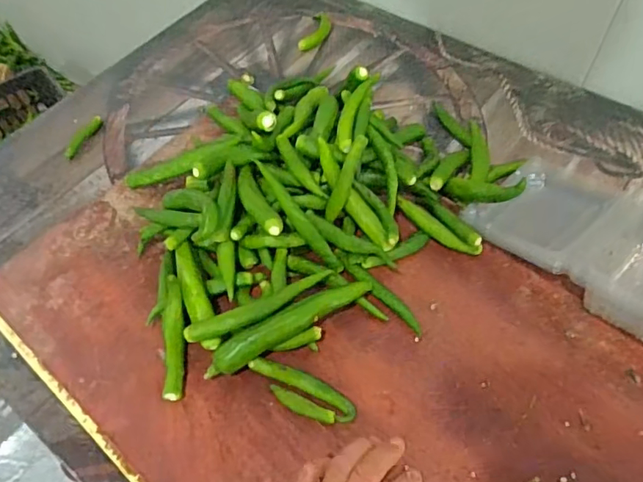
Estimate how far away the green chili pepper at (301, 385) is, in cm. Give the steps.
Edge pixels: (256, 358), (355, 418)
True size ≈ 10.1 cm
Size in pixels = √((355 - 256)² + (418 - 358)²) = 116 px
Focal length ≈ 530 px
Depth = focal length · true size / size in pixels = 530 · 10.1 / 116 = 46.1 cm
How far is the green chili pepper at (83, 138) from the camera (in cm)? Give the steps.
Edge pixels: (100, 116), (65, 156)
True size ≈ 6.8 cm
Size in pixels = √((100 - 65)² + (156 - 116)²) = 53 px
Depth = focal length · true size / size in pixels = 530 · 6.8 / 53 = 68.0 cm
